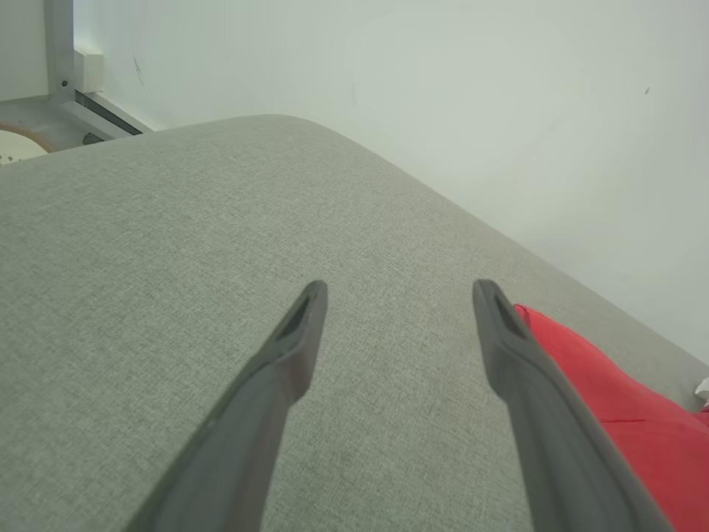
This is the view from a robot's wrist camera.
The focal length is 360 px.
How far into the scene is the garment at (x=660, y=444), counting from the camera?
Around 20.4 centimetres.
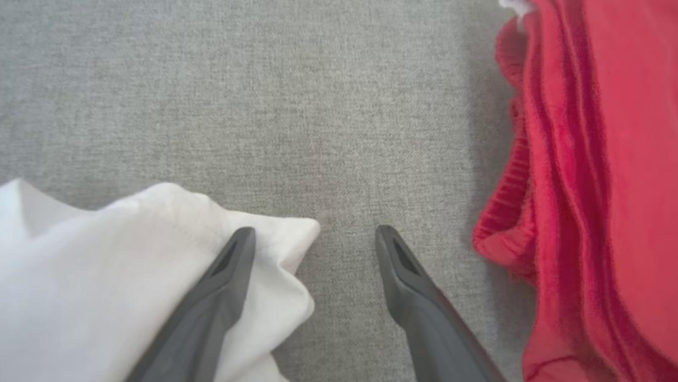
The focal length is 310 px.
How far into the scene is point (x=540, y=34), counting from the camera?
Around 9.7 centimetres.
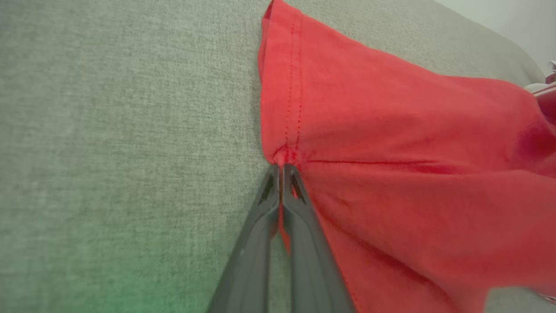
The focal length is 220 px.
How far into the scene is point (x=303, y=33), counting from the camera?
Around 13.6 centimetres.
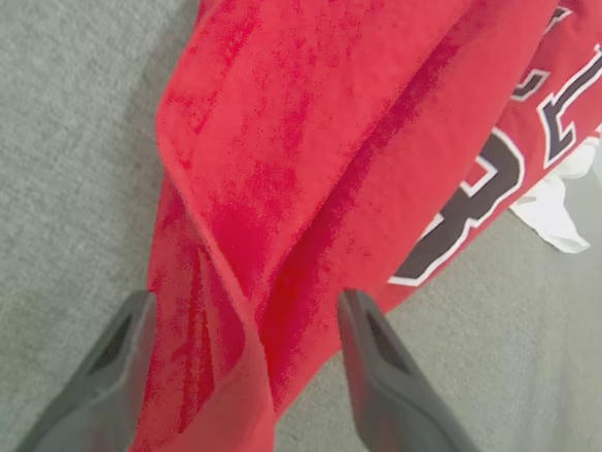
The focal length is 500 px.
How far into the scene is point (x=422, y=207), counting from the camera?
Around 17.0 centimetres.
